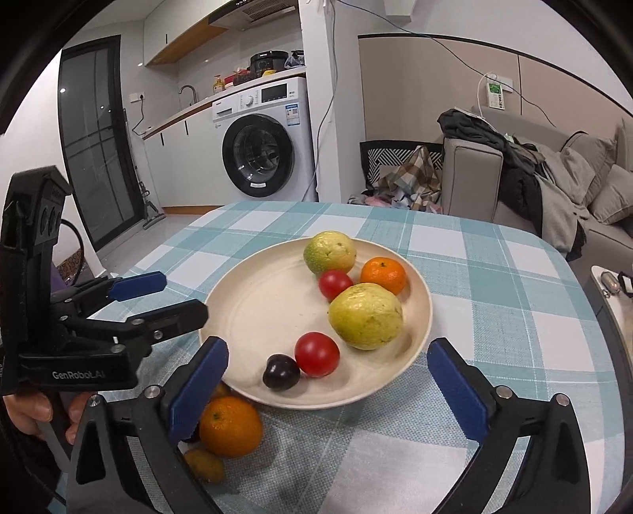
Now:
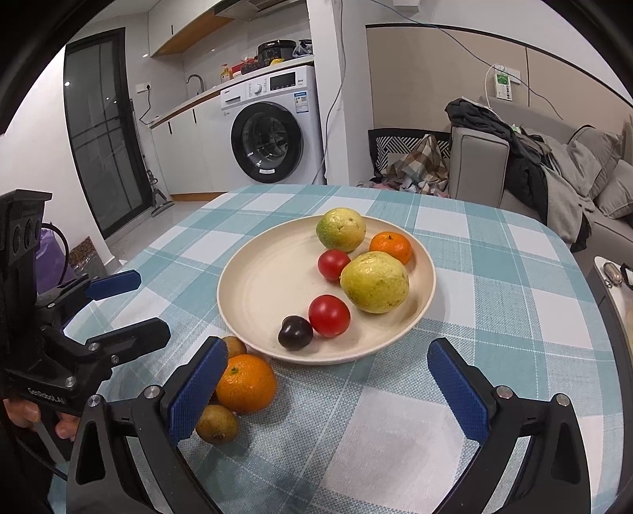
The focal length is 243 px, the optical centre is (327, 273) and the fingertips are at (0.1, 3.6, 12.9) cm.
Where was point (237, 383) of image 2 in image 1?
[221, 428]
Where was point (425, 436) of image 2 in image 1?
[420, 477]
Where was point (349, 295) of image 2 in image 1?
[338, 331]
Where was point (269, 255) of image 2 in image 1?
[255, 281]
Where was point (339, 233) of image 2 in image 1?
[327, 260]
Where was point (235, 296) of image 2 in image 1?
[219, 329]
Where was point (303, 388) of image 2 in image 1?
[290, 431]
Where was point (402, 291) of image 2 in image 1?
[395, 327]
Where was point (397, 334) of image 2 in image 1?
[390, 376]
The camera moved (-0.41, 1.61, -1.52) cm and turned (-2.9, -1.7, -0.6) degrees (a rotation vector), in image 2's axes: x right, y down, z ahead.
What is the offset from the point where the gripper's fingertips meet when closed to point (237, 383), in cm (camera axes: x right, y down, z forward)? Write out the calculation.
Match in image 1: (221, 428)
Lens distortion: too large to triangulate
Depth ≈ 12.6 cm
Right of the camera ≈ -5.3 cm
Down from the camera ≈ 6.5 cm
Offset = (right, down, depth) - fingertips = (-5.3, 6.5, 12.6) - (0.1, 3.6, 12.9) = (-5.4, 2.9, -0.3) cm
Between the fingers? no
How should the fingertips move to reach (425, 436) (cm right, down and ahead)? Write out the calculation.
Match in image 1: (420, 477)
Lens distortion: too large to triangulate
Depth ≈ 11.7 cm
Right of the camera ≈ 6.1 cm
Down from the camera ≈ 10.2 cm
Offset = (right, down, depth) - fingertips = (6.1, 10.2, 11.7) - (0.1, 3.6, 12.9) = (6.0, 6.6, -1.2) cm
Between the fingers? no
